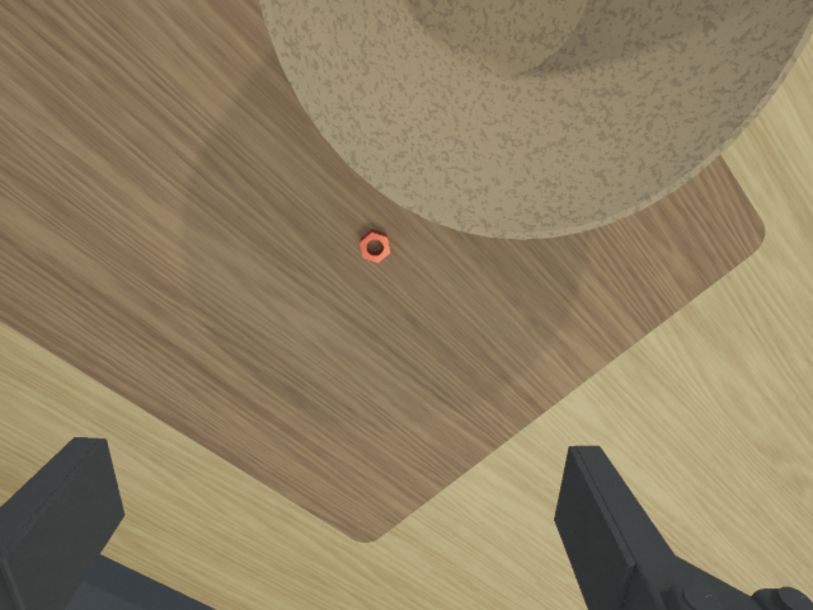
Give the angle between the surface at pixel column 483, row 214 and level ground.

about 60°

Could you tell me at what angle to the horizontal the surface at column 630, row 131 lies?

about 50°

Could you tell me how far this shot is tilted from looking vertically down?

about 26°

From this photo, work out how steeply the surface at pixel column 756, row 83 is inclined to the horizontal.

about 61°

